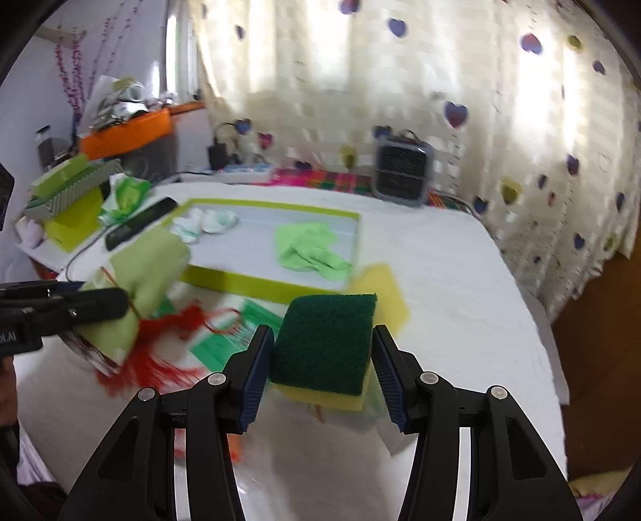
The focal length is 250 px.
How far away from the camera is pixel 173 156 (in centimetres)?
62.5

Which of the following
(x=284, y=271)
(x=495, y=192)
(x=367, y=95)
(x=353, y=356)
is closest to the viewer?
(x=353, y=356)

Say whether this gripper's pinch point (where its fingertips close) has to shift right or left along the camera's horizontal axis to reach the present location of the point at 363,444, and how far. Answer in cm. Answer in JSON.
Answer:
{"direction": "right", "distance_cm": 3.1}

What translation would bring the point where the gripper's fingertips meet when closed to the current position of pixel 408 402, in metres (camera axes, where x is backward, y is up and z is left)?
(0.061, -0.007, -0.028)

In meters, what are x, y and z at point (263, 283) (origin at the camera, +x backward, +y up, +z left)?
(-0.229, -0.013, 0.052)

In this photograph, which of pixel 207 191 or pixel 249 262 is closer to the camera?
pixel 249 262

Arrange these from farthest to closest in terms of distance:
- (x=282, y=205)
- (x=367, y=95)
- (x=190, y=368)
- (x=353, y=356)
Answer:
(x=367, y=95), (x=282, y=205), (x=190, y=368), (x=353, y=356)

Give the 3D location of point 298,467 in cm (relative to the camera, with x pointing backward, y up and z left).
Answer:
(-12.9, -13.7, 1.4)

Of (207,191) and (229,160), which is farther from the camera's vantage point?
(229,160)

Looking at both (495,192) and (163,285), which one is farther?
(495,192)

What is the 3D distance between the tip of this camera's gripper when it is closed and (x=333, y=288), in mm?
136

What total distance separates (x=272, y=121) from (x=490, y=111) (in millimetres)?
517

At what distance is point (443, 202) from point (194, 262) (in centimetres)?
51.5

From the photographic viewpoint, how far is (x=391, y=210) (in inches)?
16.75

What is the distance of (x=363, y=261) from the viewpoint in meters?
0.304

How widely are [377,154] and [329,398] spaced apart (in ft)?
1.428

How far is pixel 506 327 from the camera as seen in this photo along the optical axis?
0.221m

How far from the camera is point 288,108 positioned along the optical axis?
19.05 inches

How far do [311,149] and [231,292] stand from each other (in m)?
0.450

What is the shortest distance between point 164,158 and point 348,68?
576 mm

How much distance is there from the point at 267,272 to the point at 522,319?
325 mm

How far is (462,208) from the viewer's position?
1.630 feet

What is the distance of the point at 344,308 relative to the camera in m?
0.113

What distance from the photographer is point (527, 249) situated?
0.569 meters

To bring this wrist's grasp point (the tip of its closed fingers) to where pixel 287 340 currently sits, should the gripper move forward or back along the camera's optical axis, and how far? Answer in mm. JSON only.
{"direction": "back", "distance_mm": 19}

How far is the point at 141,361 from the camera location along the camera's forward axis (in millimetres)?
178

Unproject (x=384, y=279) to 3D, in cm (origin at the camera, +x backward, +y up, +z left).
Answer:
(-20.6, -0.8, -5.6)
